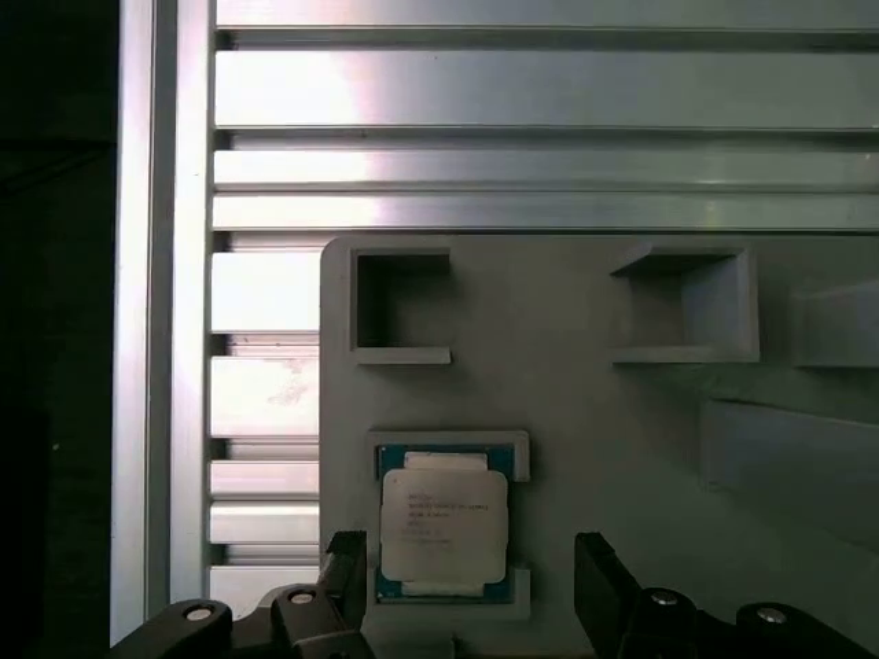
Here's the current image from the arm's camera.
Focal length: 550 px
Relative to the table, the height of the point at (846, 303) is 1.3 inches.
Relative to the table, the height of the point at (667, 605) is 4.0 inches.
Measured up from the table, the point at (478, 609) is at 0.8 inches.
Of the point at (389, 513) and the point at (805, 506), the point at (389, 513) is lower.
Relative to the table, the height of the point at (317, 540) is 0.0 inches.
